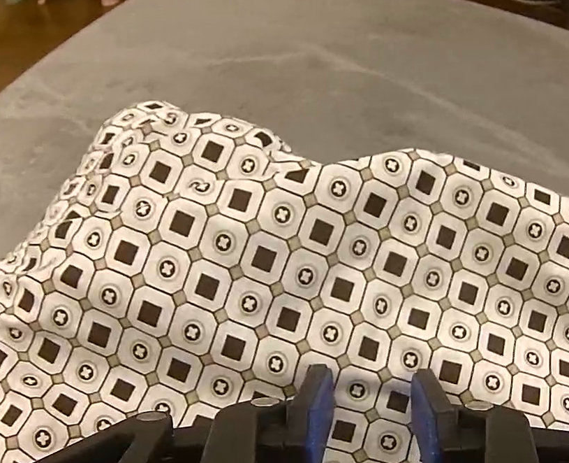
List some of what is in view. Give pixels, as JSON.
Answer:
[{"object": "white garment", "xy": [362, 274]}]

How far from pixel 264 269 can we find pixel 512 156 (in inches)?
7.44

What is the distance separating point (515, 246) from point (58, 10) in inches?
74.26

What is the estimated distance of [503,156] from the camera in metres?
0.282

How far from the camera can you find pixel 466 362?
159 mm

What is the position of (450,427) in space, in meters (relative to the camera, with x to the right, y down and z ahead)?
(0.032, 0.039, 0.094)

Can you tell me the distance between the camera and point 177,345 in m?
0.164

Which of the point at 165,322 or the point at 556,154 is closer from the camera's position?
the point at 165,322

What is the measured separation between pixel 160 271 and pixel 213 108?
5.99 inches

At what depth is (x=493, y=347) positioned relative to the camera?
16.2cm

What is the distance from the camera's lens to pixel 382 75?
0.341 m

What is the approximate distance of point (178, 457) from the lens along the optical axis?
8.9cm

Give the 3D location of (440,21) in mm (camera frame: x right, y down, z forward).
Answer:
(134, -192, 429)

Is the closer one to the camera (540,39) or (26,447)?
(26,447)

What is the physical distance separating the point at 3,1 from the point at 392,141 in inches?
81.74

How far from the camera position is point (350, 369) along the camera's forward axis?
15.7 centimetres

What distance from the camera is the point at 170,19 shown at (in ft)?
1.293
